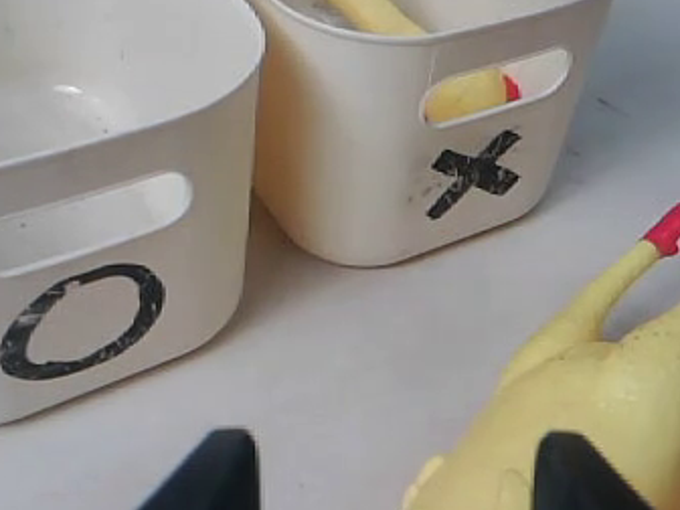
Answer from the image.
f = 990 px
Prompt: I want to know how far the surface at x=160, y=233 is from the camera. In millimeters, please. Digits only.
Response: 382

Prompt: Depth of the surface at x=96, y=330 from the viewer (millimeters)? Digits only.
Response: 401

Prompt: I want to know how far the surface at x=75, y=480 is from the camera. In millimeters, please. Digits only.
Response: 407

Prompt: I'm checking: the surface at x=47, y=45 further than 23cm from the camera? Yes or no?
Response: yes

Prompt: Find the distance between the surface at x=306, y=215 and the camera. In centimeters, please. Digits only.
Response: 48.3

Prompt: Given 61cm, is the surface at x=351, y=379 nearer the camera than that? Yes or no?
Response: yes

